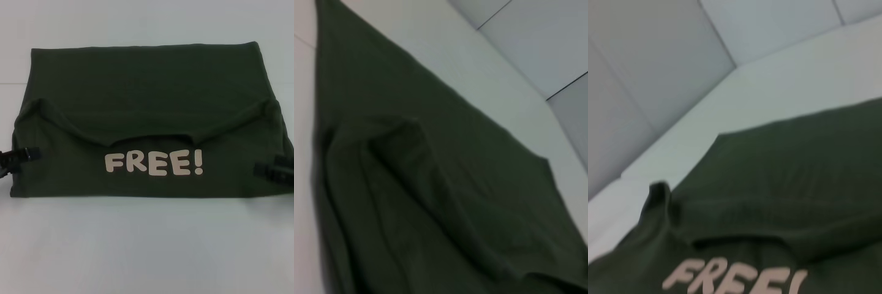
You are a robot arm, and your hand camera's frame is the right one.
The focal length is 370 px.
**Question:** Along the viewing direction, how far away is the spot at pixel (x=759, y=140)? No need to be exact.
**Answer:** Approx. 0.63 m.

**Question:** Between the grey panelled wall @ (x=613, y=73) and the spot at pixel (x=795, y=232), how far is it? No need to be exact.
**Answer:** Approx. 0.74 m.

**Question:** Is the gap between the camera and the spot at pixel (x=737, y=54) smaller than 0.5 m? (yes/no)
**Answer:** No.

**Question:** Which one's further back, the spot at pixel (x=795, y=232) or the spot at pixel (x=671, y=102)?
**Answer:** The spot at pixel (x=671, y=102).

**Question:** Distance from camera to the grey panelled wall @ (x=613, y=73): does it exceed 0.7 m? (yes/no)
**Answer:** Yes.

